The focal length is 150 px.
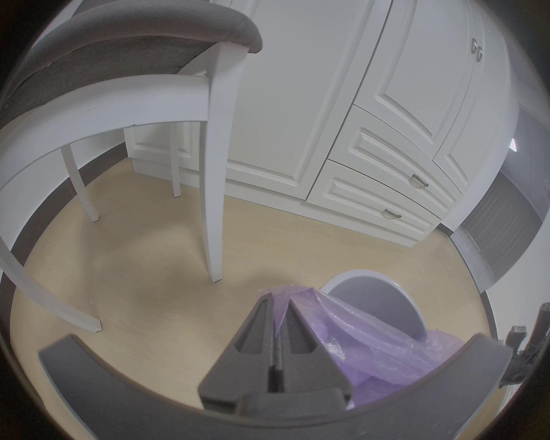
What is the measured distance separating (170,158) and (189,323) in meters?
0.470

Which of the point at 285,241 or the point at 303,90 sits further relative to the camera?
the point at 285,241

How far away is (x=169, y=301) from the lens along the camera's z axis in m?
0.268

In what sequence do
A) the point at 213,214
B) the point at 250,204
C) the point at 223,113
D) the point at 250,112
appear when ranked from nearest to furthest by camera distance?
the point at 223,113
the point at 213,214
the point at 250,112
the point at 250,204

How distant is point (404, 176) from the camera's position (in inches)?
17.04

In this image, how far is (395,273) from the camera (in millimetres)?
533

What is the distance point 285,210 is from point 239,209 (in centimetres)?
18.6

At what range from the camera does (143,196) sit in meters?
0.449

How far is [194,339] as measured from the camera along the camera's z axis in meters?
0.233

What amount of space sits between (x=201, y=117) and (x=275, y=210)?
50.9 cm

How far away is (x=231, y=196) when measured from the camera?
0.588 m

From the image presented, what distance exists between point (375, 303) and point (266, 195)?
482 millimetres

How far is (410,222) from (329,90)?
27.17 inches

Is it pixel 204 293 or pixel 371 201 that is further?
pixel 371 201

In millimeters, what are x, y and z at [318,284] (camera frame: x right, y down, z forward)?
(133, 192, 416)

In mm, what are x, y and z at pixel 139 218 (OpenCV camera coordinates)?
(-447, -6, 383)

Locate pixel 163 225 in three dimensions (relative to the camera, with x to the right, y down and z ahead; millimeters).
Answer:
(-350, 16, 399)

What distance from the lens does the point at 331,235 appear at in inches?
23.34

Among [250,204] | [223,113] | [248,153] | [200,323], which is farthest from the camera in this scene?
[250,204]

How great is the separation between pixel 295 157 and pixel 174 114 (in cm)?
40.7

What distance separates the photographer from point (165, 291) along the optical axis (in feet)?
0.915

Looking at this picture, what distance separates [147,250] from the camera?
329 millimetres

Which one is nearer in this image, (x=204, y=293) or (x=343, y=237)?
(x=204, y=293)
